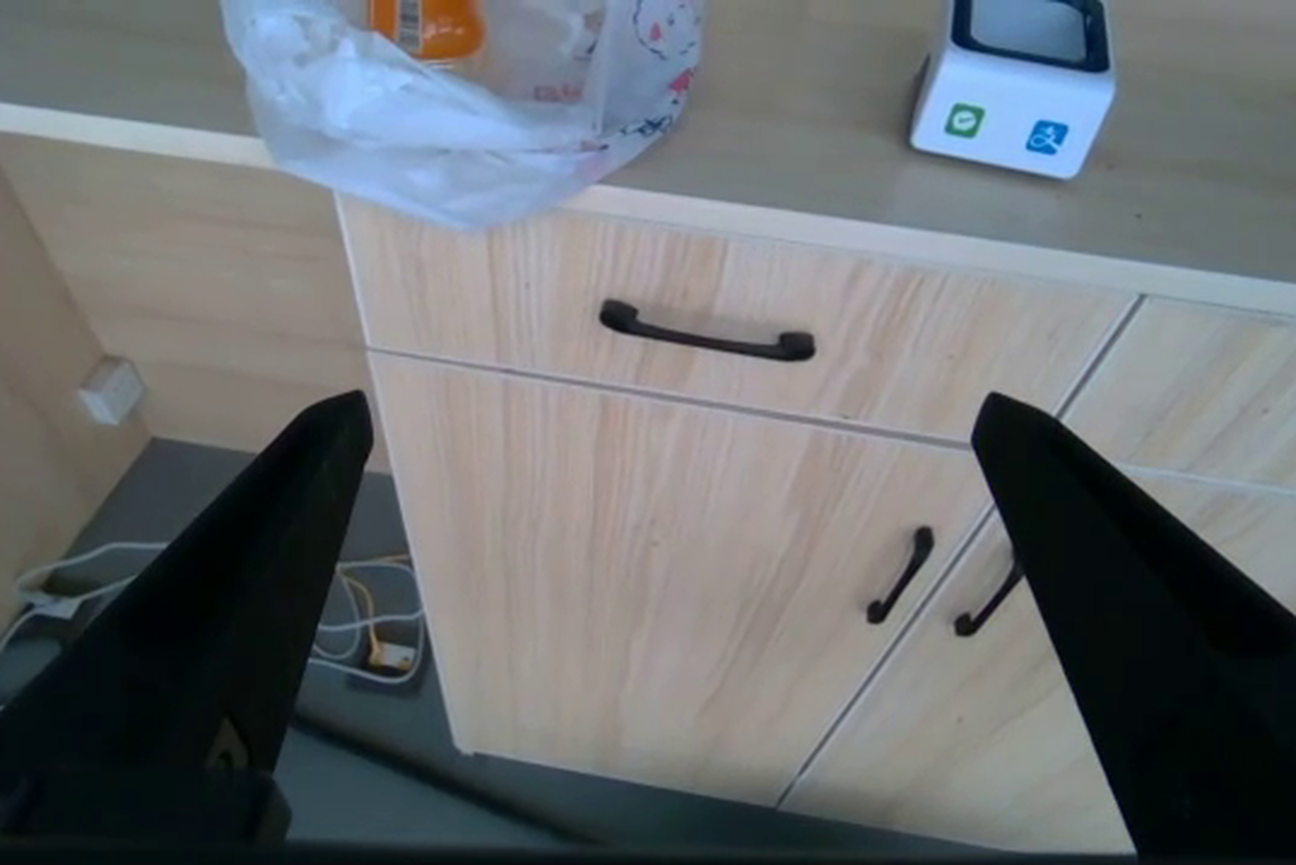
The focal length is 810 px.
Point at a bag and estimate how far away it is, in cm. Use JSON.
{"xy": [468, 148], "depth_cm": 35.7}
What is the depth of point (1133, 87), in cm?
53.6
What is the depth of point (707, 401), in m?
0.515
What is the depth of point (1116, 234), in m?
0.417
